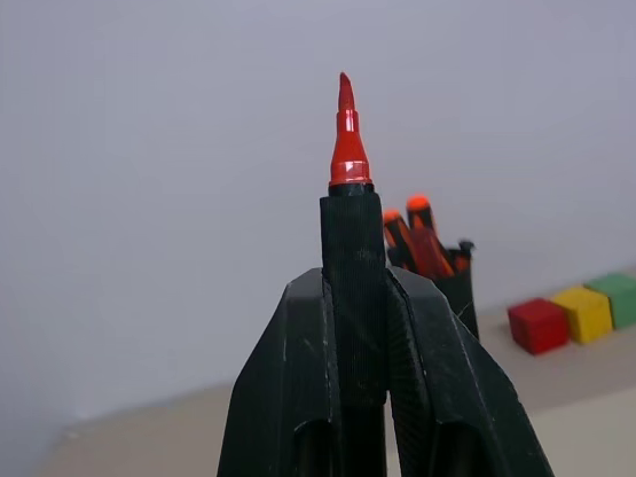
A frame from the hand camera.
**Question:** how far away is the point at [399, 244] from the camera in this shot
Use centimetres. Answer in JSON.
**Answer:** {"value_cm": 45.5}

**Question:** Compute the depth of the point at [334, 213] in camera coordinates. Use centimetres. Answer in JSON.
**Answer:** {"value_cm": 9.3}

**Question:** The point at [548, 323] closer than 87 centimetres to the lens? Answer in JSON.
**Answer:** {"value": true}

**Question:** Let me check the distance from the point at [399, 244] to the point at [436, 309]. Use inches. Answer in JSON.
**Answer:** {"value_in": 15.0}

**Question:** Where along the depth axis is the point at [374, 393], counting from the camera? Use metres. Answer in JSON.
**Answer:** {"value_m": 0.086}

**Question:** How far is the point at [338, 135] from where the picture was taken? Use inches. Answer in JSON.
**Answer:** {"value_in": 4.0}

